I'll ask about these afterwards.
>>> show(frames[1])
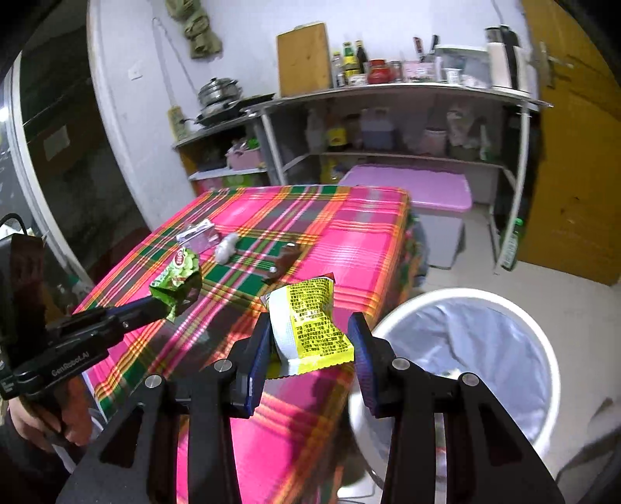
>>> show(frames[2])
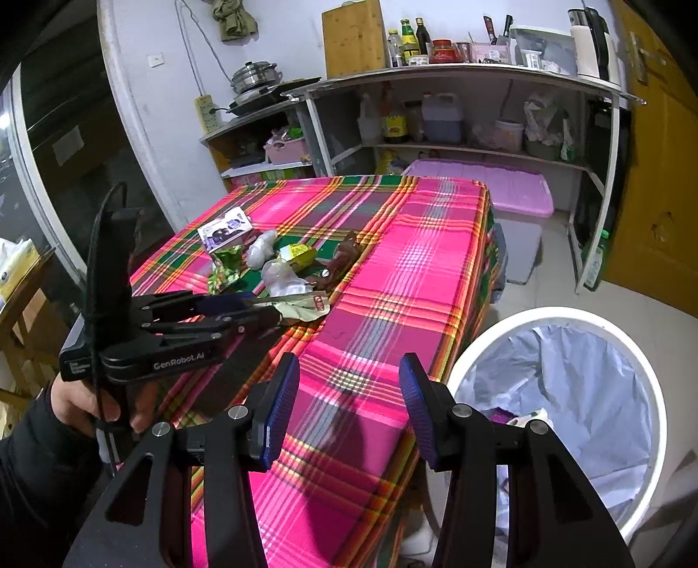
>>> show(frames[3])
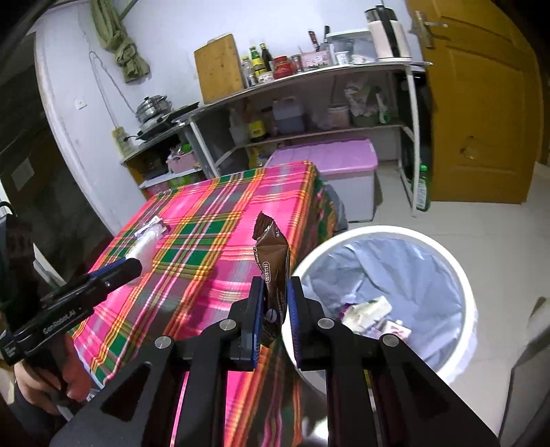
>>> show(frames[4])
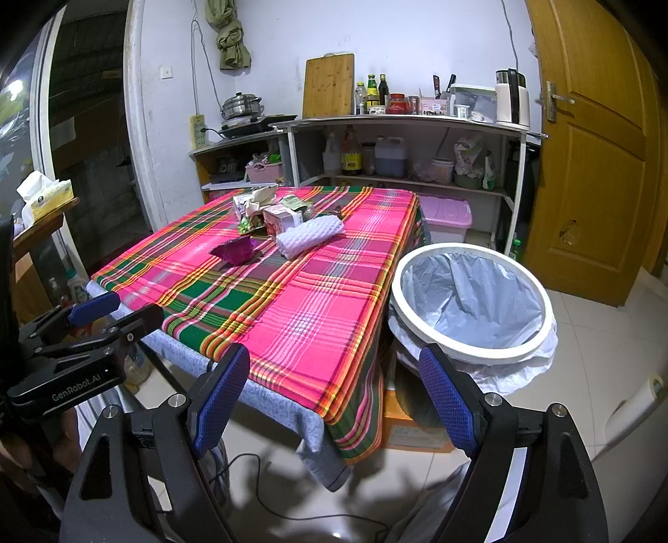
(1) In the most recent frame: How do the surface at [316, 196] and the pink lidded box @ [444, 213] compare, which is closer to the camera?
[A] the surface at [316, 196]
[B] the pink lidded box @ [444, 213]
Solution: A
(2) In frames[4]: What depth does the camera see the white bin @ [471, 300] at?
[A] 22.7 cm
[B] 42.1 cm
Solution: B
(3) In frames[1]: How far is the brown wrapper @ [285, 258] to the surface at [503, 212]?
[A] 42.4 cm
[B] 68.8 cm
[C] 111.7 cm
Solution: C
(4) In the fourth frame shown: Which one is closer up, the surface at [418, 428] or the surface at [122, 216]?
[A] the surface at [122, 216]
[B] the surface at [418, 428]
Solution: B
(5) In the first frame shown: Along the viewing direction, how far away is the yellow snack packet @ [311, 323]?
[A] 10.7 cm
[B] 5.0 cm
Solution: A
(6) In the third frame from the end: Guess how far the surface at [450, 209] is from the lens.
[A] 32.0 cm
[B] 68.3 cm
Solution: A
